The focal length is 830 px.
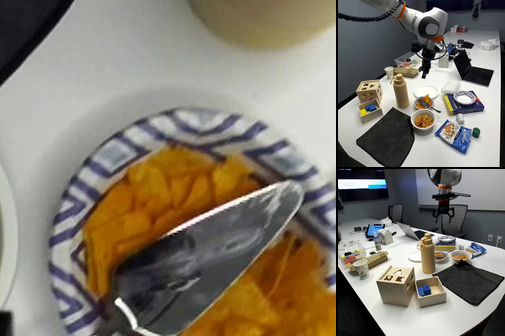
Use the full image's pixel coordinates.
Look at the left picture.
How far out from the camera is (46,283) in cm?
43.8

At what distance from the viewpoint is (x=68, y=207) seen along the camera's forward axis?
0.41 meters

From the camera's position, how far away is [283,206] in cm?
43.0

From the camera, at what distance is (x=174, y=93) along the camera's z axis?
0.46 meters

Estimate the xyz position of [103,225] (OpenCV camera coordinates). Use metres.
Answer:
(-0.033, 0.029, 0.421)

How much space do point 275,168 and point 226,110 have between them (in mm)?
45

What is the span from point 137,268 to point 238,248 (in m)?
0.05

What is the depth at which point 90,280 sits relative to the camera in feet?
1.37

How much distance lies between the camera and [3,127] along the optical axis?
442 mm

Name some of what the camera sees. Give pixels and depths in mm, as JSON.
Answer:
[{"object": "blue-edged plate", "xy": [205, 128], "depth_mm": 427}, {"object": "spatula", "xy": [183, 273], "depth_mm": 420}]

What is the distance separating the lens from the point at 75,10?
451mm

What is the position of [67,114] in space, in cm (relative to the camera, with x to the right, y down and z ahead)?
(-5.5, -2.8, 44.7)

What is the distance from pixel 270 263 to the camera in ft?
1.46

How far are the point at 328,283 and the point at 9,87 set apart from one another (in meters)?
0.20

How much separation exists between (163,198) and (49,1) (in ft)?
0.40
